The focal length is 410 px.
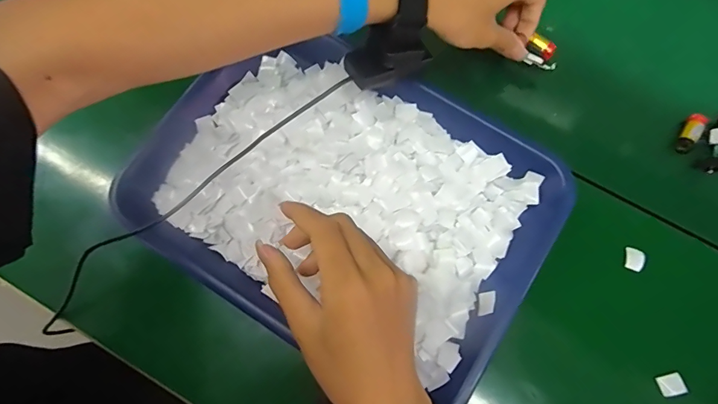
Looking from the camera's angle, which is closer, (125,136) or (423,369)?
(423,369)

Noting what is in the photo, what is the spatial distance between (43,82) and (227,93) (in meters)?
0.17

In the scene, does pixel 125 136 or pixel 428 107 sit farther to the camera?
pixel 125 136

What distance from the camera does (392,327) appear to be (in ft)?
0.76

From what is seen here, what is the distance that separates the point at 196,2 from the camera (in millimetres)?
250

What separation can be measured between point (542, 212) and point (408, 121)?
146 mm

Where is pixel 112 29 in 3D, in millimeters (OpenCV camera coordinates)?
(-138, -97, 238)

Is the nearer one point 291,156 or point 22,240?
point 22,240

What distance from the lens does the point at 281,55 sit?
0.41 metres

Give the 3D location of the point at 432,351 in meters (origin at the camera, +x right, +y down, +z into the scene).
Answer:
(0.060, 0.122, 0.326)

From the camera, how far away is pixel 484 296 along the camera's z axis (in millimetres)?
334

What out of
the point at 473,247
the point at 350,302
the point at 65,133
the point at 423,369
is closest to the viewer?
the point at 350,302

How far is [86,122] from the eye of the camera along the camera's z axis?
39.7 cm

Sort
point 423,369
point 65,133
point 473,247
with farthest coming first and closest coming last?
point 65,133 → point 473,247 → point 423,369

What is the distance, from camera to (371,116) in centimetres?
38.8

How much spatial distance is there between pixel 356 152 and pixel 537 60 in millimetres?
195

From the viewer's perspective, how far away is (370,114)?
1.274ft

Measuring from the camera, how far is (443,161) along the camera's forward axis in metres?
0.37

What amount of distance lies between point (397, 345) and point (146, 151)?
0.919 ft

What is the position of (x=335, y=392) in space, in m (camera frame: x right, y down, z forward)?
(-0.013, 0.109, 0.229)

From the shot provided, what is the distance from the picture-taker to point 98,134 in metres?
0.41

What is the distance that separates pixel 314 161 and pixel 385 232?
0.299 ft

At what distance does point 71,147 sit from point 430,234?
0.35 m
